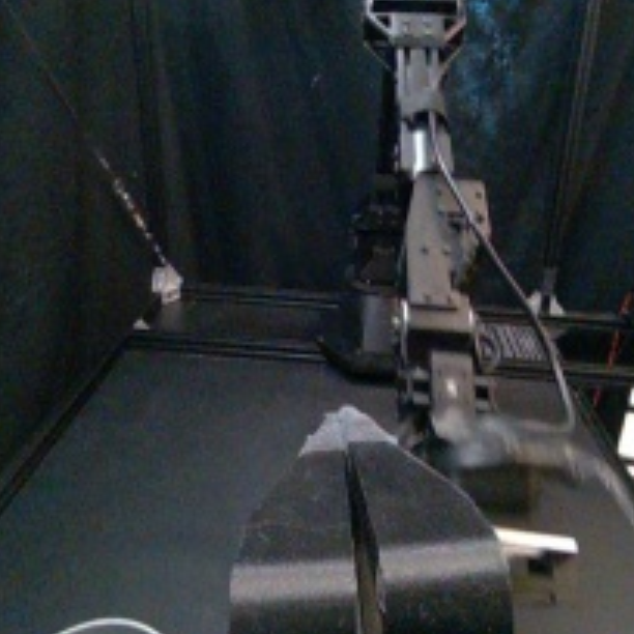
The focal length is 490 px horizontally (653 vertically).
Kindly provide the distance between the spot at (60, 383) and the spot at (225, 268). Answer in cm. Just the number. 41.2
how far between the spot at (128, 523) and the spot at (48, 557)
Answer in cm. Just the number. 8.2
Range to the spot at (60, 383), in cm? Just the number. 73.1
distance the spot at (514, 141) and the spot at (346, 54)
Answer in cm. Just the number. 33.8
